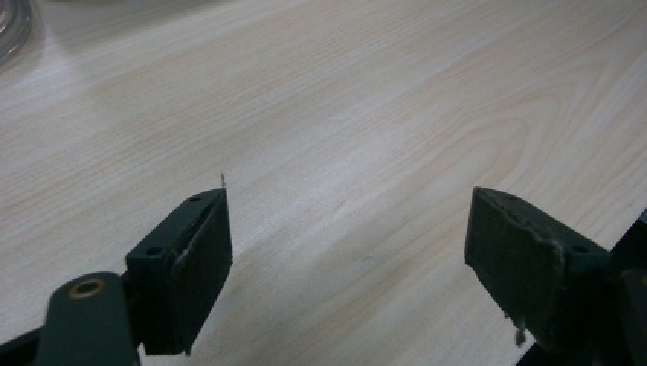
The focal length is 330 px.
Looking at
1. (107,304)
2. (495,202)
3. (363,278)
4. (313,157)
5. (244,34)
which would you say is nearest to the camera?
(107,304)

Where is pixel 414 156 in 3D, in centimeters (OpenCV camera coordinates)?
(4.1, -1.2, 14.9)

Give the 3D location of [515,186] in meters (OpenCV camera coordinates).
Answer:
(0.086, 0.002, 0.147)

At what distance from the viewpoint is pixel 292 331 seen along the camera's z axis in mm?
111

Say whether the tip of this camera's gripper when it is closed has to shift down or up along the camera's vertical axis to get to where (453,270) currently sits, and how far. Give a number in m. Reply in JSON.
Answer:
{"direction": "down", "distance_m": 0.026}

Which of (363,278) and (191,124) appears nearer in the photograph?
(363,278)

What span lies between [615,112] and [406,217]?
14.0 cm

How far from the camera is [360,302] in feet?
0.386

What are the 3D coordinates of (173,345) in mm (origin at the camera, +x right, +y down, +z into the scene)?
(-30, 33, 66)

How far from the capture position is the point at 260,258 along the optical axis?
121mm

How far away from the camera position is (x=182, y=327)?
67mm

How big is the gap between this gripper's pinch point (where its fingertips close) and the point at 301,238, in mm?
26

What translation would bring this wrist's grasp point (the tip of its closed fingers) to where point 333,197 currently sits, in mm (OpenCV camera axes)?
(-6, -2, 21)

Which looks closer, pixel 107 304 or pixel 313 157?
pixel 107 304

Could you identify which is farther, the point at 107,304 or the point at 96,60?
the point at 96,60

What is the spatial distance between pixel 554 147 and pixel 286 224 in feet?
0.446

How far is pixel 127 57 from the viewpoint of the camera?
0.155 m

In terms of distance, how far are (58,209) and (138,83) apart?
0.064m

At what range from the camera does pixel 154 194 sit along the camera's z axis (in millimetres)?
127

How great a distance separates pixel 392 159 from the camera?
0.146 meters

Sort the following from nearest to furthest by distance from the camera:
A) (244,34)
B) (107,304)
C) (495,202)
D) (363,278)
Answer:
(107,304) → (495,202) → (363,278) → (244,34)

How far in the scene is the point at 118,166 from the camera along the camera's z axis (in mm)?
130

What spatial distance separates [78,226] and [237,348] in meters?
0.072

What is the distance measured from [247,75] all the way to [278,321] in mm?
111

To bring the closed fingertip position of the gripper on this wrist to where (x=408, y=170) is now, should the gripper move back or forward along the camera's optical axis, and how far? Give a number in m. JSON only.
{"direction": "forward", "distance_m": 0.031}

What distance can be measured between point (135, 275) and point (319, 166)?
3.46 inches

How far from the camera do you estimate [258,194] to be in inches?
5.19
